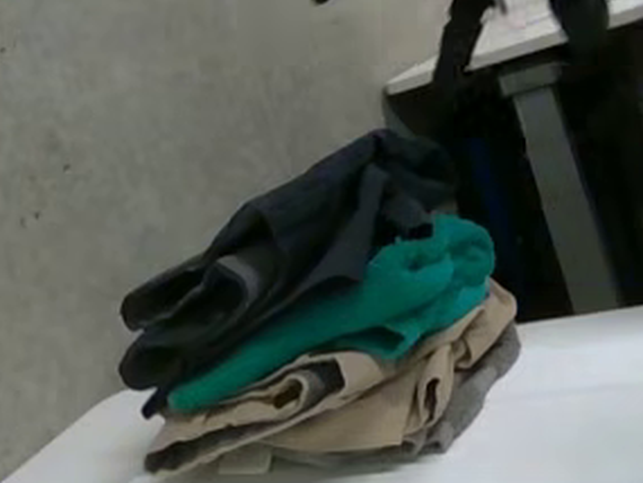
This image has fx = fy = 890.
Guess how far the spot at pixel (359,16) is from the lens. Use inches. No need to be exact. 70 inches.
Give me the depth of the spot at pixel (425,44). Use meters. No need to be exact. 2.07 meters.
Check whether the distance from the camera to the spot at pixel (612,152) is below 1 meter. No.
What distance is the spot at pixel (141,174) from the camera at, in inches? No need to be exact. 43 inches.
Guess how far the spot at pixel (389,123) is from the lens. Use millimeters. 1791 millimeters.
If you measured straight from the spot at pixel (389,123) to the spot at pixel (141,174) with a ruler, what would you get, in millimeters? 805 millimeters.
